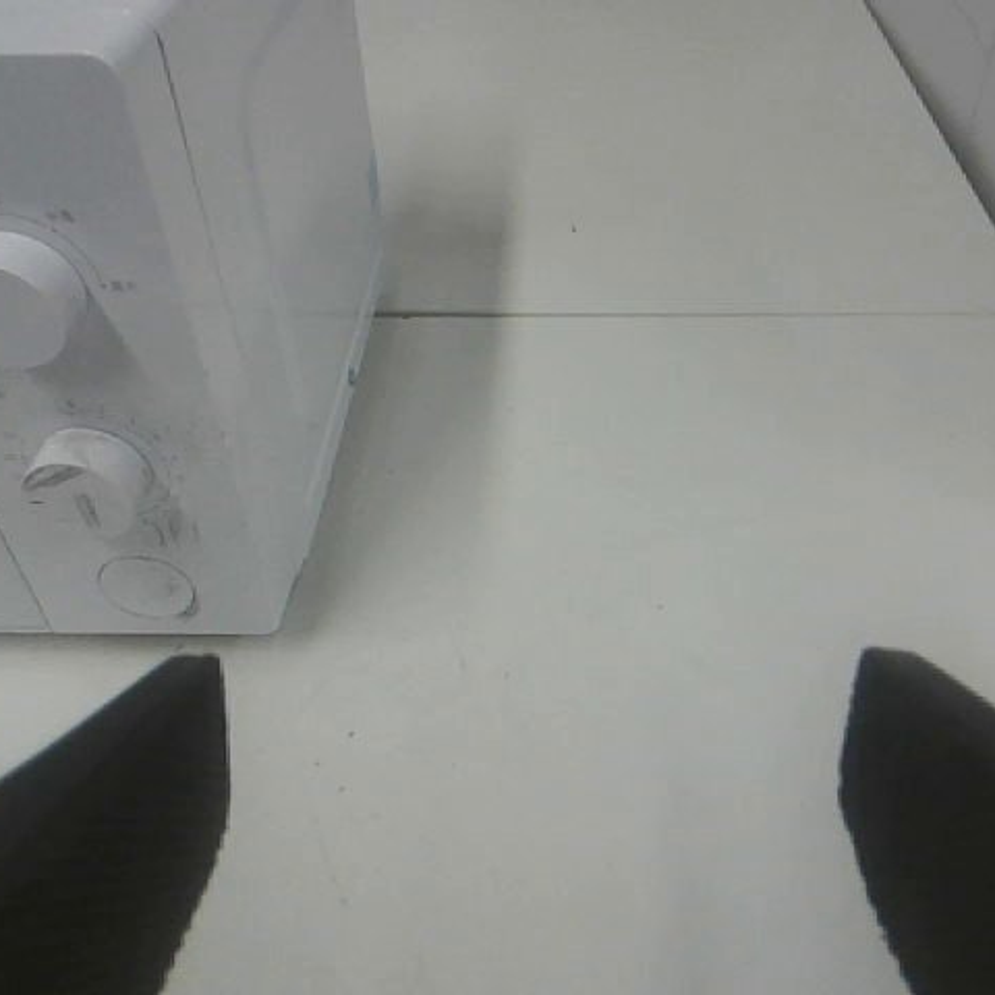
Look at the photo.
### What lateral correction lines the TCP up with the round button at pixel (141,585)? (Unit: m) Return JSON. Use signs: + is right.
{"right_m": -0.145}

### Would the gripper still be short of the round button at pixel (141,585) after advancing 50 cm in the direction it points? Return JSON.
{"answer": false}

